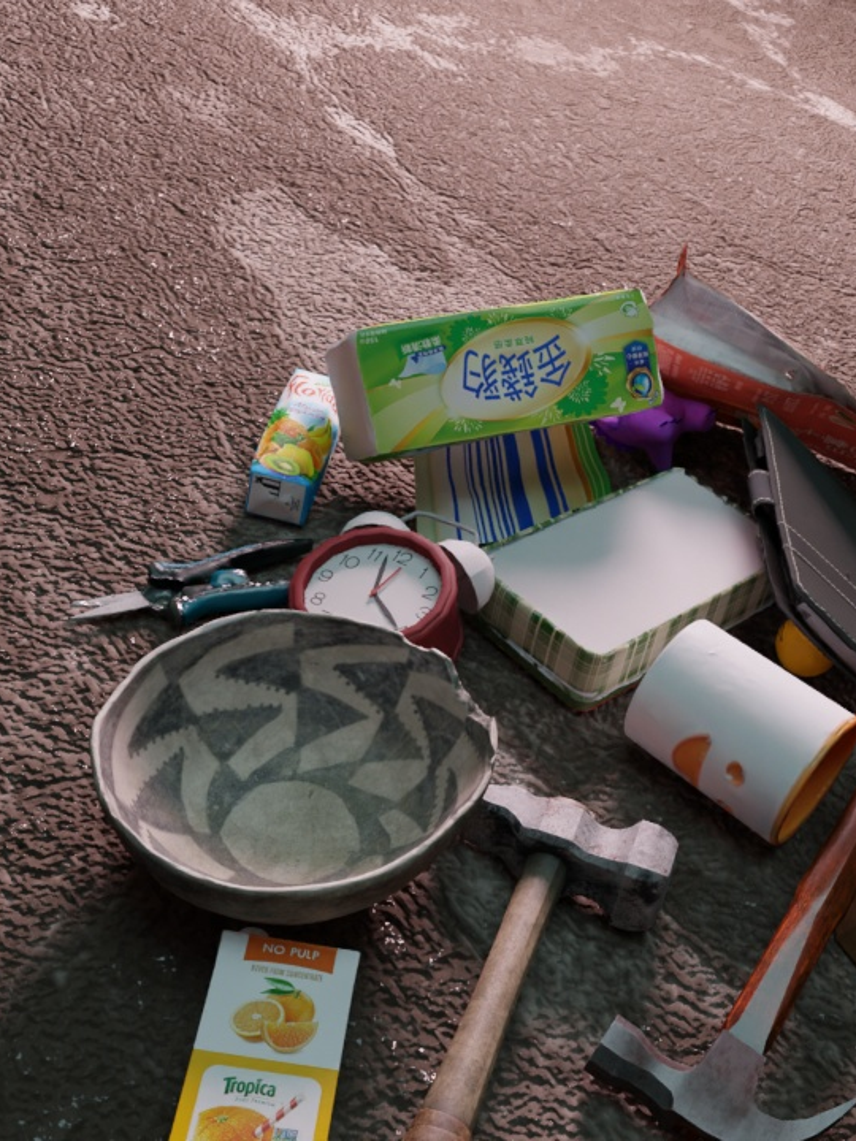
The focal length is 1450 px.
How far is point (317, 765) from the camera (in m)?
0.640
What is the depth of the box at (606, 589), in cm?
90.6
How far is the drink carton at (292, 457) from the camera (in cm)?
92.5
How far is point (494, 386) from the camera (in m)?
0.865
